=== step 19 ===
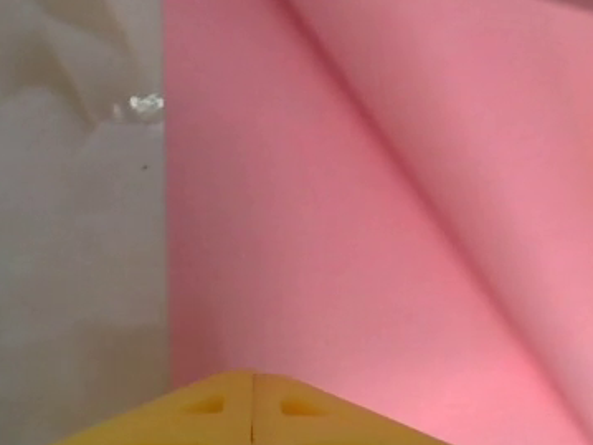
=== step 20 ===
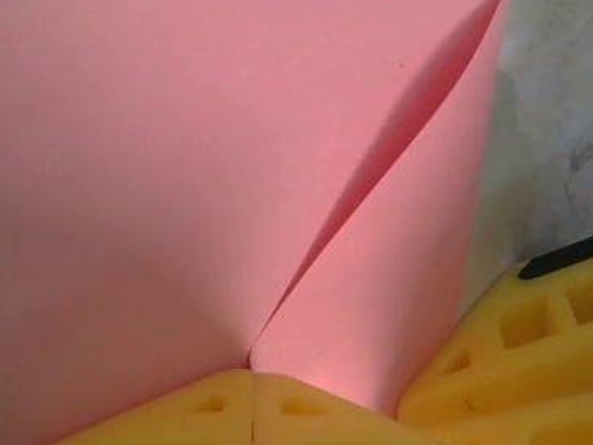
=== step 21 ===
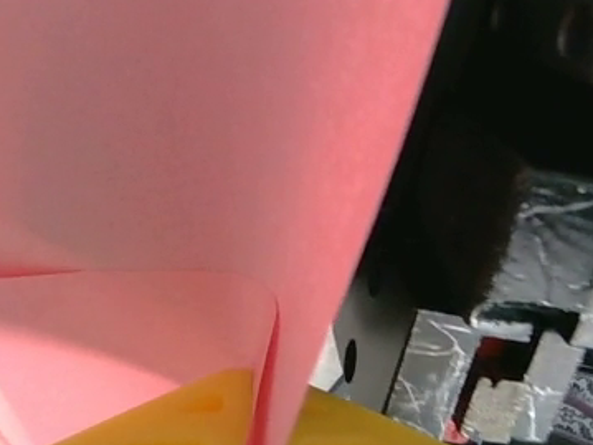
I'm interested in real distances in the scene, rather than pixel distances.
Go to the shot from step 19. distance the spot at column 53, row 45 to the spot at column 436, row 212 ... 0.065 m
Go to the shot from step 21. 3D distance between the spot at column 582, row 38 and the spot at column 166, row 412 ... 0.062 m
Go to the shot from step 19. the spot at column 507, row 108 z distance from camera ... 0.098 m
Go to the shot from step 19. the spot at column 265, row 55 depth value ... 0.094 m
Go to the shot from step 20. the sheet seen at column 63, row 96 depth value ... 0.063 m
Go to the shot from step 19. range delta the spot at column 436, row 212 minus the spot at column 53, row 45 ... 0.028 m
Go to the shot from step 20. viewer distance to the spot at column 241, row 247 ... 0.085 m
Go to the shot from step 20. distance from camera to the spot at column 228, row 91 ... 0.076 m
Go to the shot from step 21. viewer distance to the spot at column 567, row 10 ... 0.067 m
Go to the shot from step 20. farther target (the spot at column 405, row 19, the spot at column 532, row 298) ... The spot at column 532, row 298
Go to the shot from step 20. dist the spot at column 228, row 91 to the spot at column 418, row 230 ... 0.045 m
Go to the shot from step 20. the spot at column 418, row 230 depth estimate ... 0.108 m
